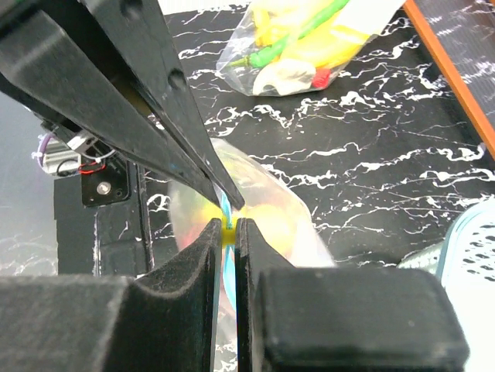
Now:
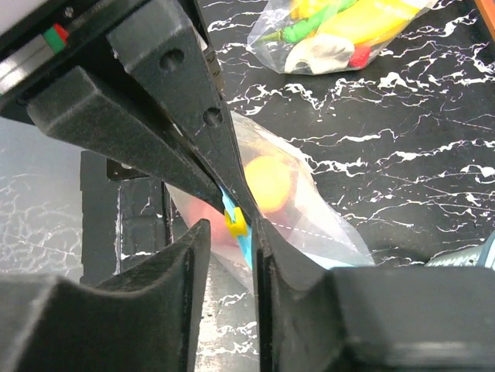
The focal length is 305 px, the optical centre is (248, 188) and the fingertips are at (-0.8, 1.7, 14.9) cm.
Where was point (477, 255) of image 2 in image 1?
[439, 252]
